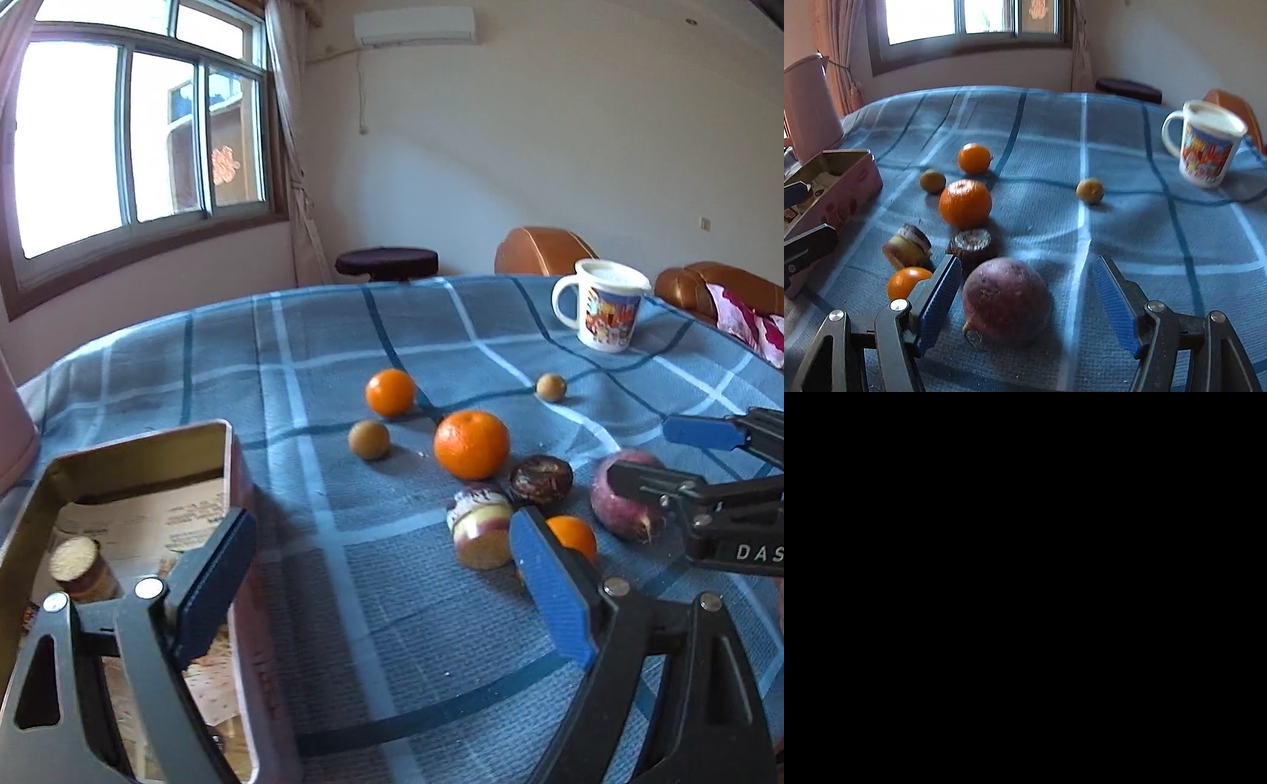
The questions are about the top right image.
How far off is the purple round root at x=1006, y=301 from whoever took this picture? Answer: It's about 4.1 inches away.
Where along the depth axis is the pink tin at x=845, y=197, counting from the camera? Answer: Close to 7.8 inches.
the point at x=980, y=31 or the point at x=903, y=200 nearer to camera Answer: The point at x=903, y=200 sits closer.
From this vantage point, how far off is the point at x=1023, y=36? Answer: 61.1 inches or so.
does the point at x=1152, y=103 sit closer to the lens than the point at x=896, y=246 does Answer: no
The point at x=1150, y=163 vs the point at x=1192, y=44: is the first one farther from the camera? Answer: no
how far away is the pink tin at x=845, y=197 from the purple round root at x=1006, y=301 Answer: The distance is about 8.5 inches.
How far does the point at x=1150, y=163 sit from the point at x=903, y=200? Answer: Straight line: 12.7 inches.
